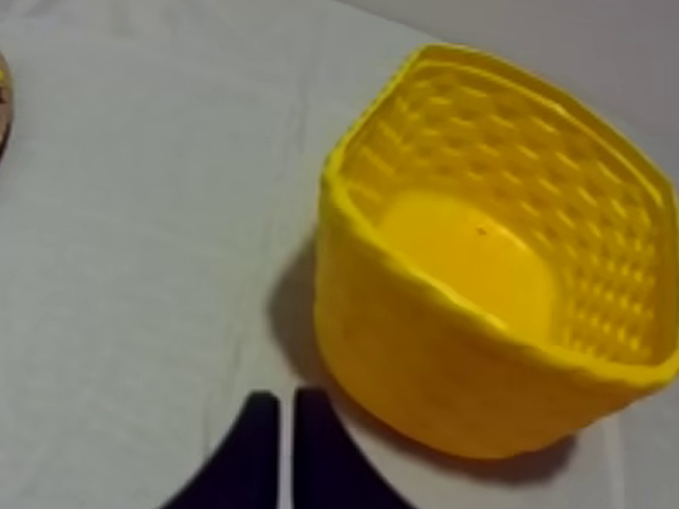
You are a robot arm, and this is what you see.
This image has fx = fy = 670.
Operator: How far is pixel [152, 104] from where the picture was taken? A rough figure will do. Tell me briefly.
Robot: Around 16 in.
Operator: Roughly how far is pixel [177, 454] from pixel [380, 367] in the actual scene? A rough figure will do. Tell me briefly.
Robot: ~4 in
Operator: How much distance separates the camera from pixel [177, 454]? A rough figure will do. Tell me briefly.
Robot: Estimated at 11 in.
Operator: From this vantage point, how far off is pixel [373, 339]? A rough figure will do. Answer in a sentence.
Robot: Its depth is about 11 in.
